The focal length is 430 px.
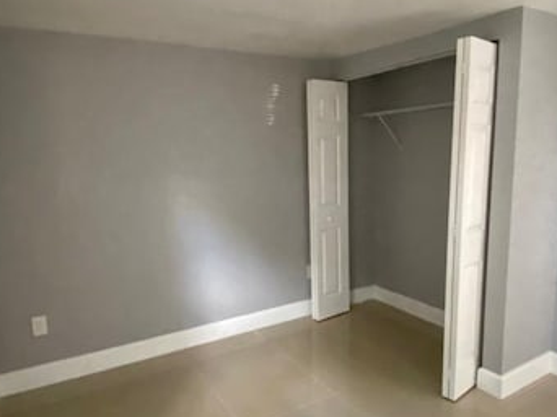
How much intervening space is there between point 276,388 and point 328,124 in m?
2.11

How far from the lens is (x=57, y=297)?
284cm

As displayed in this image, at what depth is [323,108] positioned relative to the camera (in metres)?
3.61

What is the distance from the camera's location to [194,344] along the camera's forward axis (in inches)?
131

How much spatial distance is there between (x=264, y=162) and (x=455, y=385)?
2076 millimetres

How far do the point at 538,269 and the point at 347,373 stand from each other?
4.48 ft

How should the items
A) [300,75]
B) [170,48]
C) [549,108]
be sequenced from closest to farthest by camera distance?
1. [549,108]
2. [170,48]
3. [300,75]

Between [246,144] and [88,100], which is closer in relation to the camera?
[88,100]

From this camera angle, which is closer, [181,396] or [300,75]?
[181,396]

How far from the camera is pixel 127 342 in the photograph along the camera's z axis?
10.1ft

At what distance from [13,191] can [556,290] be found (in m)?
3.42

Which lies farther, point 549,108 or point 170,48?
point 170,48

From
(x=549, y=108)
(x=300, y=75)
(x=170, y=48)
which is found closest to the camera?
(x=549, y=108)

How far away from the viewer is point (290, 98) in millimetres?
3573

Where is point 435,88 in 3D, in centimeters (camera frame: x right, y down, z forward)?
(128, -97, 352)

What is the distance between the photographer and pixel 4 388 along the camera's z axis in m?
2.73

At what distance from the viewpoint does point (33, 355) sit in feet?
9.21

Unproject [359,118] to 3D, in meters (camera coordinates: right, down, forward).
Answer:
(0.75, -0.83, 3.99)

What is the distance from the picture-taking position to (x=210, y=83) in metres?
3.20

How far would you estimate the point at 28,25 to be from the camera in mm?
2569

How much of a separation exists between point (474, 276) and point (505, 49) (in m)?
1.28

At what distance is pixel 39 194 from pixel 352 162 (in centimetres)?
255

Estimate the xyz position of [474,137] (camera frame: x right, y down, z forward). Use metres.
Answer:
(1.08, -0.39, 2.36)
